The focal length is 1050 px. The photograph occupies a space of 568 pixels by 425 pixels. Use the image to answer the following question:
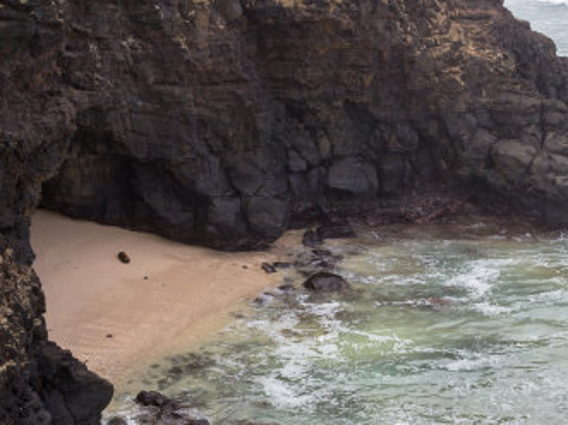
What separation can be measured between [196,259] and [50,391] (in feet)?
37.6

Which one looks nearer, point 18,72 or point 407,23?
point 18,72

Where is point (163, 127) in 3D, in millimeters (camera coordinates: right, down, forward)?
(-2819, -1996, 24745)

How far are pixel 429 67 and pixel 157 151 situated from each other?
827 cm

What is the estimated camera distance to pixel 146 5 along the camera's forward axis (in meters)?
23.6

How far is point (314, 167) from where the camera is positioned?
28.1m

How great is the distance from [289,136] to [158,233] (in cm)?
444

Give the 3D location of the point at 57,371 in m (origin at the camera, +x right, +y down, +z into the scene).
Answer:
(-3.00, 2.11, 14.02)

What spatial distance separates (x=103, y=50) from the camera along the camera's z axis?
75.4ft

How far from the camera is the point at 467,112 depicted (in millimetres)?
29094

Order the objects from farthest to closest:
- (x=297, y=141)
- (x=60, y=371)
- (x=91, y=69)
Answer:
(x=297, y=141), (x=91, y=69), (x=60, y=371)

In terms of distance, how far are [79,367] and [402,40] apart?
636 inches

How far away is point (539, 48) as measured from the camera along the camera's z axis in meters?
31.6

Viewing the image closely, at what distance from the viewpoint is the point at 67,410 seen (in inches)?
550

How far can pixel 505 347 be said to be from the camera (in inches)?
835

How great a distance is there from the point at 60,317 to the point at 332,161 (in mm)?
9757

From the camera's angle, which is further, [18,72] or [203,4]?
[203,4]

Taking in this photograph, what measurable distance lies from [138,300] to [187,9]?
6.98 m

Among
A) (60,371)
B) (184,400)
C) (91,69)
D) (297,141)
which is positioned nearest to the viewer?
(60,371)

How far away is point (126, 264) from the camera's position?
79.0 ft

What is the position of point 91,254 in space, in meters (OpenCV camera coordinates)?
(-4.37, 0.96, 23.99)

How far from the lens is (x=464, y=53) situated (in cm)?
2927

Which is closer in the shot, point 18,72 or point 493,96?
point 18,72
